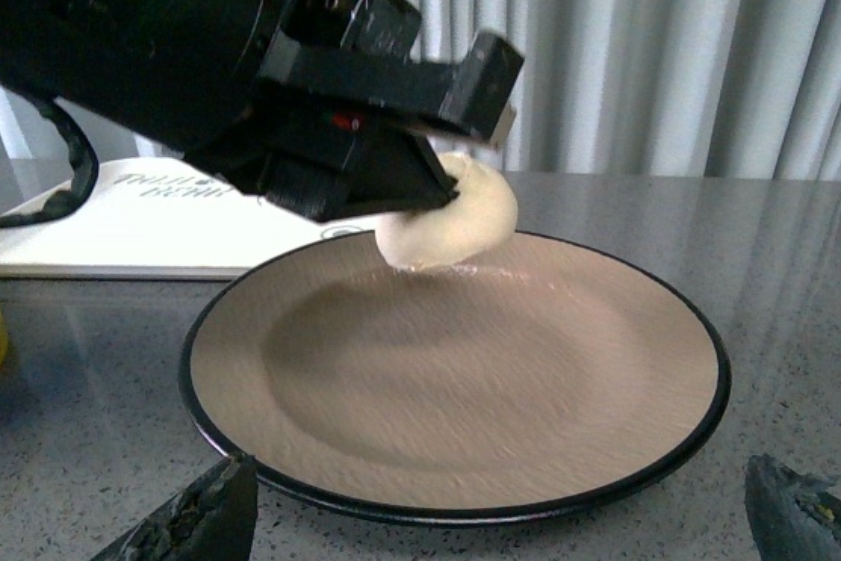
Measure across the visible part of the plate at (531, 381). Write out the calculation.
Actual size ≈ 20.3 cm
Edge pixels: (182, 378), (729, 378)
Apparent size = 729 - 182 = 547 px
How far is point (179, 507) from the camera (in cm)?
8.3
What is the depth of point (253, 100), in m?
0.18
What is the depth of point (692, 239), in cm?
49.0
